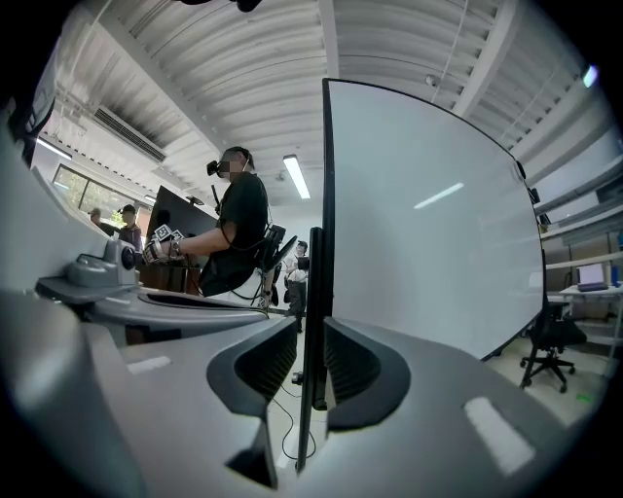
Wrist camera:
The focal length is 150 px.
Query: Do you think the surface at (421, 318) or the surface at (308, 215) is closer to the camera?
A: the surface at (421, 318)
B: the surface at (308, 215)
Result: A
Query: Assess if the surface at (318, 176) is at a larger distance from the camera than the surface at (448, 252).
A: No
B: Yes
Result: B
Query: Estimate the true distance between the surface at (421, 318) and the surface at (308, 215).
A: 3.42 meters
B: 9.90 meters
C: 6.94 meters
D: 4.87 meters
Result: A
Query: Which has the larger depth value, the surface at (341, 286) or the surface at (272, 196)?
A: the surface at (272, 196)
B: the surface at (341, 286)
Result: A
